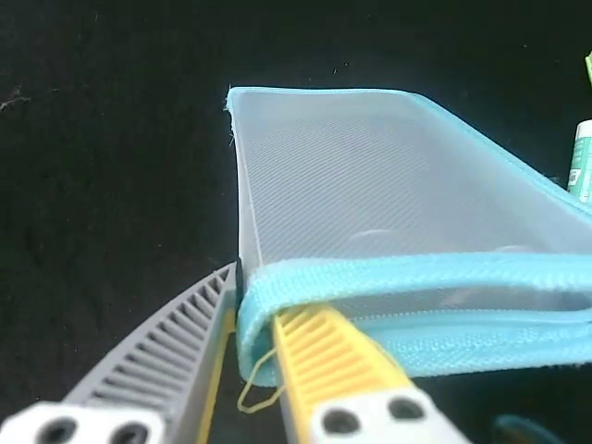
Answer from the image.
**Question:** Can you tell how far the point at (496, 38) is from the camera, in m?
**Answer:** 0.301 m.

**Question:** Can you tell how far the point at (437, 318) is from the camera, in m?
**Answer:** 0.123 m.

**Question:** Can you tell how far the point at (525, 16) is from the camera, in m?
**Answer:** 0.303 m.

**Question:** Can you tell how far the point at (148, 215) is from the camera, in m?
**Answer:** 0.286 m.

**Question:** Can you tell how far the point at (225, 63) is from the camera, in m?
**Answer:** 0.303 m.

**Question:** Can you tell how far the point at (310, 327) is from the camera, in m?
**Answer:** 0.101 m.

